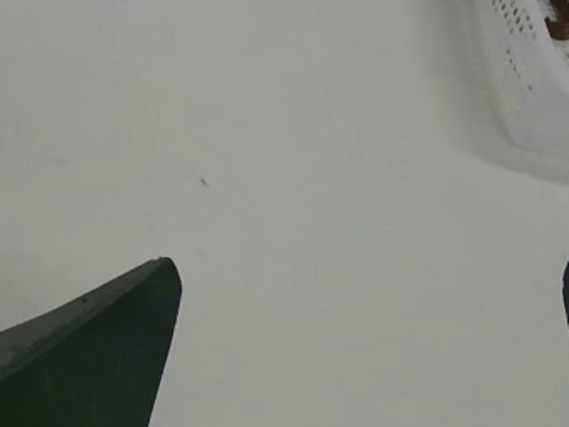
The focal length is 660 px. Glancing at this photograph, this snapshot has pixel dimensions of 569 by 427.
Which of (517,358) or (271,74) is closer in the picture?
(517,358)

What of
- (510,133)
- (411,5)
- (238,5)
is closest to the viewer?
(238,5)

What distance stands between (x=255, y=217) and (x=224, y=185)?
2.9 cm

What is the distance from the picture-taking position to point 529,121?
0.525 meters

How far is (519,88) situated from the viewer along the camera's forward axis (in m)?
0.526

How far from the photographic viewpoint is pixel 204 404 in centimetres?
36.4

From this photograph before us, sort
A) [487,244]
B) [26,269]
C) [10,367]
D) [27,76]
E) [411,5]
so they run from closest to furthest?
[10,367] → [26,269] → [27,76] → [487,244] → [411,5]

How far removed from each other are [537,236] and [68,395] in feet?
1.547

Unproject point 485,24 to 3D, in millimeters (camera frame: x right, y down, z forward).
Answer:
(190, -179, 600)

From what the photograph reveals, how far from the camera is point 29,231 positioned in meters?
0.380

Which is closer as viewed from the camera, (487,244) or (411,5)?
(487,244)

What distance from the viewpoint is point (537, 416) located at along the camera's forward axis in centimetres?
42.8

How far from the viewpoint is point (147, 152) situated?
1.409ft

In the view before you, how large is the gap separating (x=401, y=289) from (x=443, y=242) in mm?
58

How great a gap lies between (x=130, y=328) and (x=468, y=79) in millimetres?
509

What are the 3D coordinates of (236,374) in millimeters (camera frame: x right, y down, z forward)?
(-26, 89, 377)

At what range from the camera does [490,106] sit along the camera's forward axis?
22.42 inches

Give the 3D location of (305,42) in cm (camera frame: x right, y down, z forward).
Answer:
(1.8, -13.7, 52.8)

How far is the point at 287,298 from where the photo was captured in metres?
0.410

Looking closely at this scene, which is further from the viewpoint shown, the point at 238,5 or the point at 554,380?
the point at 238,5

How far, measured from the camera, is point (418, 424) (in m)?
0.397

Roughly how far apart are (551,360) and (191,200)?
27.5cm

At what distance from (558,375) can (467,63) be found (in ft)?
0.951
